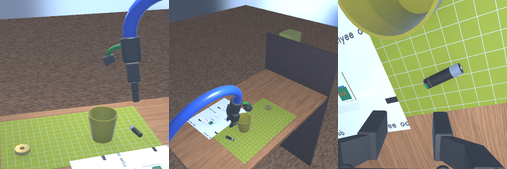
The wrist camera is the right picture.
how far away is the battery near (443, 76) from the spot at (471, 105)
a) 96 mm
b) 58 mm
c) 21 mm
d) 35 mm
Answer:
b
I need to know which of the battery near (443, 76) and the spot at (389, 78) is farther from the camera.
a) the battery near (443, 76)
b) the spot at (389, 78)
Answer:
b
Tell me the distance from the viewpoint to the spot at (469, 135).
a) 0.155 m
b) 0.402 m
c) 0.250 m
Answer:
c
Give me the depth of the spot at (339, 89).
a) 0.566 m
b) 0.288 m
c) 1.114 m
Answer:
b
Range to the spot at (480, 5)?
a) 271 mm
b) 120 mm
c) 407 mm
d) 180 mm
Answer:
d
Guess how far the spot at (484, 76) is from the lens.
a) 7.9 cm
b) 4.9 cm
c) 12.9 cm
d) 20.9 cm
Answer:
d
